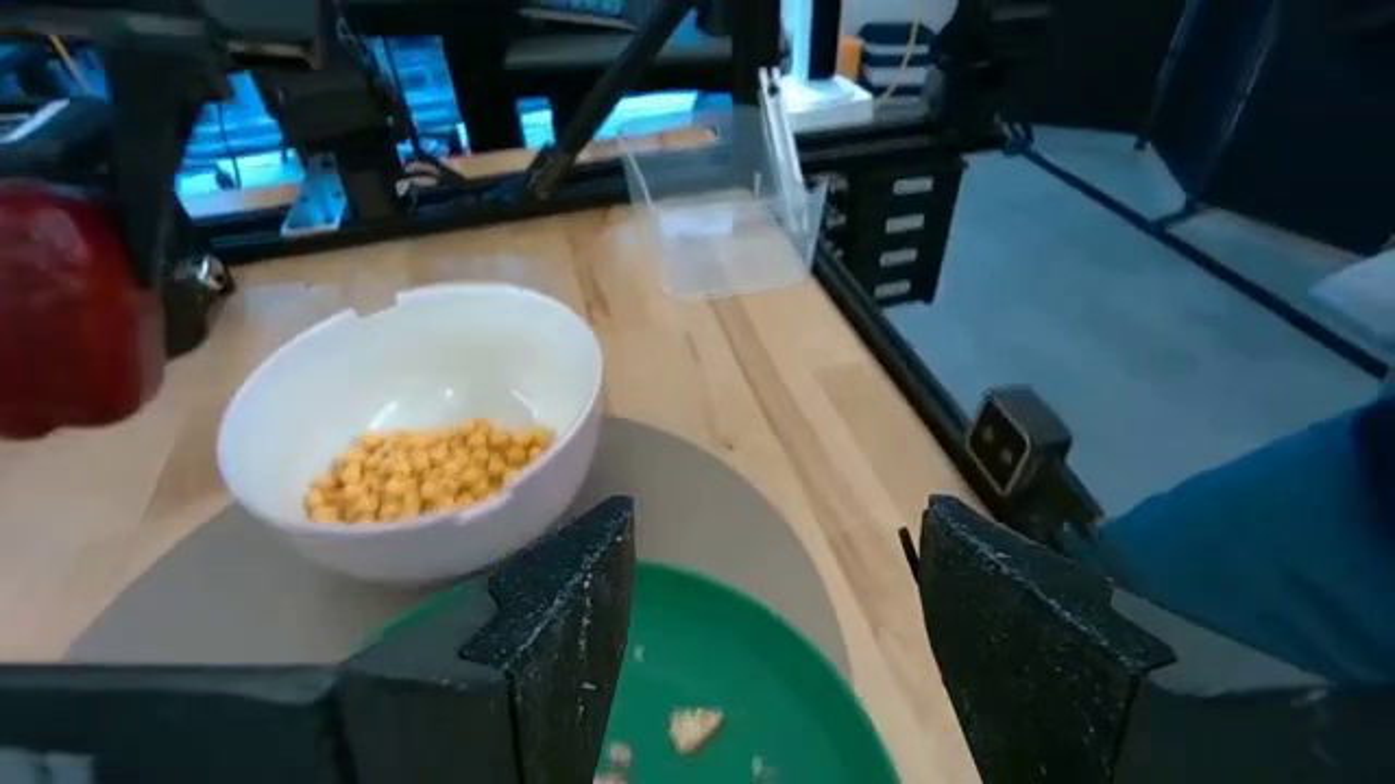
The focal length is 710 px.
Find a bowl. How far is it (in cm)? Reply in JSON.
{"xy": [476, 349], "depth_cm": 42.4}
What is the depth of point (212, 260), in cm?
55.0
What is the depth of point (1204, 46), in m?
2.445
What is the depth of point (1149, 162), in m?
2.701
